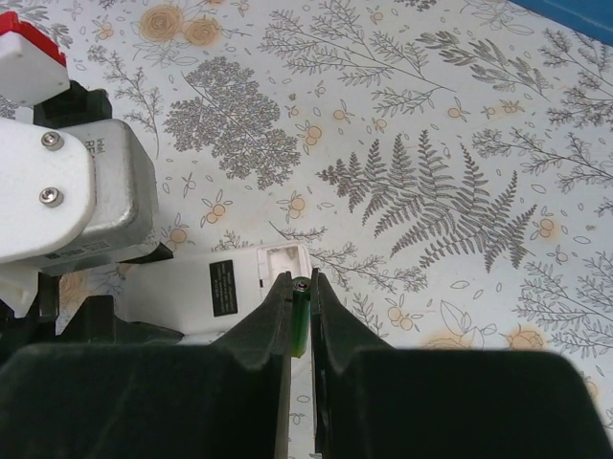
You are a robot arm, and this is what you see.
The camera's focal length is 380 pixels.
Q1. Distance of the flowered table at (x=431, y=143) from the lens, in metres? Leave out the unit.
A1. 0.284

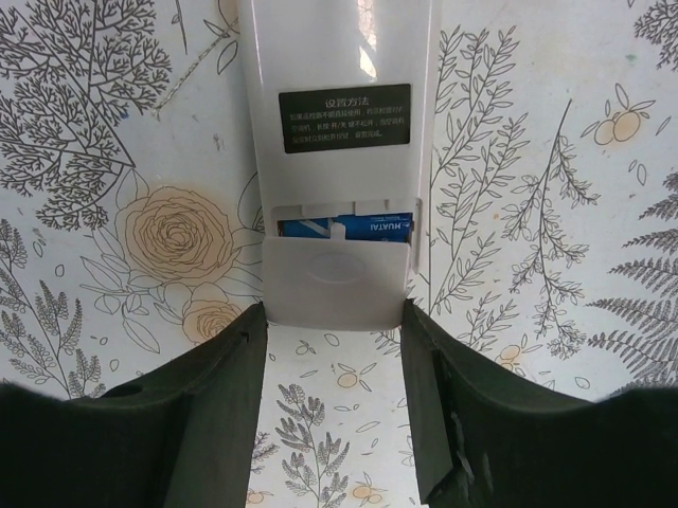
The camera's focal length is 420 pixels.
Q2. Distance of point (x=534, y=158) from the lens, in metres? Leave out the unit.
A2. 0.148

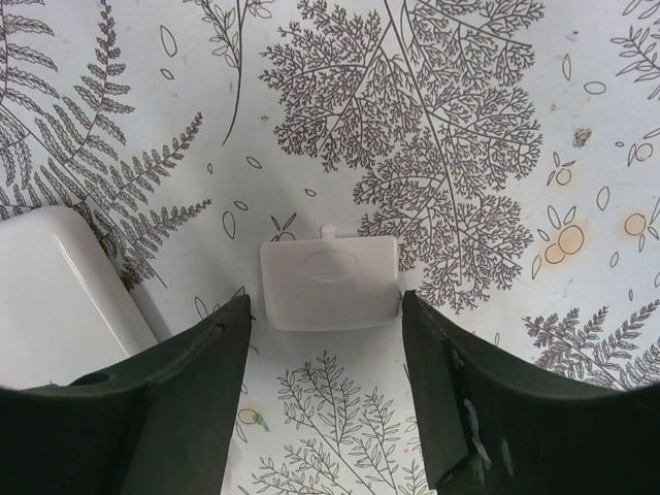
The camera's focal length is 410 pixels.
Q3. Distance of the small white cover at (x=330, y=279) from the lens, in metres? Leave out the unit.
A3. 0.149

